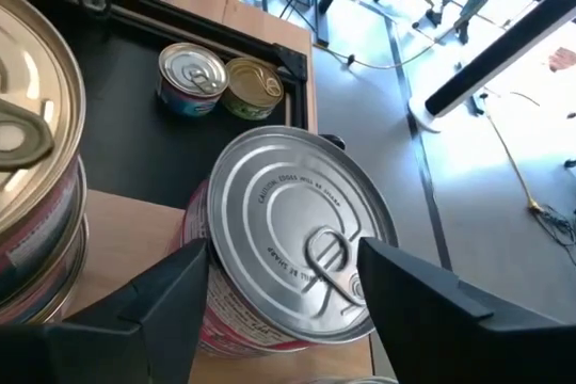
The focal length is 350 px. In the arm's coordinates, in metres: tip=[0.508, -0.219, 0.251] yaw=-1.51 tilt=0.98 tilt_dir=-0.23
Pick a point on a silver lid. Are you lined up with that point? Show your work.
Silver lid: pixel (296, 204)
Going straight down, the gripper lands at: (271, 264)
Gap right in the image: about 0.011 m
Gap up in the image: about 0.025 m
Image right, in the arm's axes = (cos(yaw), sin(yaw)) = (cos(-1.51), sin(-1.51)) = (0.061, -0.998)
Image up, in the arm's axes = (-sin(yaw), cos(yaw)) = (0.998, 0.061)
Move = gap right * image right + gap up * image up = 0.011 * (0.061, -0.998) + 0.025 * (0.998, 0.061) = (0.026, -0.009) m
New position = tip + move = (0.508, -0.219) + (0.026, -0.009) = (0.534, -0.228) m
Distance to move = sqrt(0.026^2 + (-0.009)^2) = 0.028 m
Lined up (within 0.02 m)? 0.028 >= 0.02, so no
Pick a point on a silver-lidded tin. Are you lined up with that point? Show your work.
Silver-lidded tin: pixel (193, 76)
Going straight down, the gripper lands at: (271, 264)
Gap right in the image: about -0.009 m
Gap up in the image: about 0.299 m
Image right, in the arm's axes = (cos(yaw), sin(yaw)) = (cos(-1.51), sin(-1.51)) = (0.061, -0.998)
Image up, in the arm's axes = (-sin(yaw), cos(yaw)) = (0.998, 0.061)
Move = gap right * image right + gap up * image up = -0.009 * (0.061, -0.998) + 0.299 * (0.998, 0.061) = (0.298, 0.027) m
New position = tip + move = (0.508, -0.219) + (0.298, 0.027) = (0.806, -0.192) m
Distance to move = sqrt(0.298^2 + 0.027^2) = 0.299 m
Lined up (within 0.02 m)? 0.299 >= 0.02, so no
